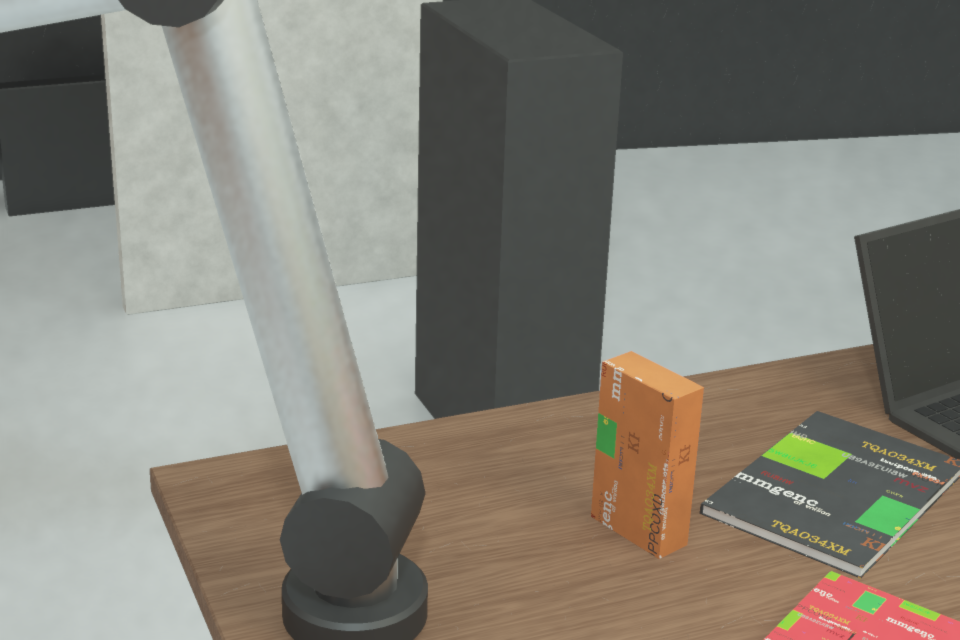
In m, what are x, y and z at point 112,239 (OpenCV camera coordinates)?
(-1.005, -0.220, 4.228)

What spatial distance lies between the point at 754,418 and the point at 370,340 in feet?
7.011

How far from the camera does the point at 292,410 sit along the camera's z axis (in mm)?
1195

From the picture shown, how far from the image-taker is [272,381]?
3.926 feet

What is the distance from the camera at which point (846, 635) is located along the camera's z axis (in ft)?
4.166

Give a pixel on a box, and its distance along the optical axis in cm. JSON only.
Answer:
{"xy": [646, 453], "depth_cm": 137.4}

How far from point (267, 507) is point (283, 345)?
1.088 ft

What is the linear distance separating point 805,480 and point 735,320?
2.394 m

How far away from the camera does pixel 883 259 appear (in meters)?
1.643

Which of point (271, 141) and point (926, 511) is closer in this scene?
point (271, 141)

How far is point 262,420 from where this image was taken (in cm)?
333.7

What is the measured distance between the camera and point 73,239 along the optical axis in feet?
13.844

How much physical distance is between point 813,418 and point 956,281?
0.238m

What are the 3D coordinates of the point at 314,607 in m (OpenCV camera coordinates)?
(-0.135, 0.234, 1.258)

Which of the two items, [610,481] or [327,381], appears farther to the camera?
[610,481]

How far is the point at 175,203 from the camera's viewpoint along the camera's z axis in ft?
12.211

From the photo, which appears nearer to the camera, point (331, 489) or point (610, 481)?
point (331, 489)

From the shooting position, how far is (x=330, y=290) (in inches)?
46.33
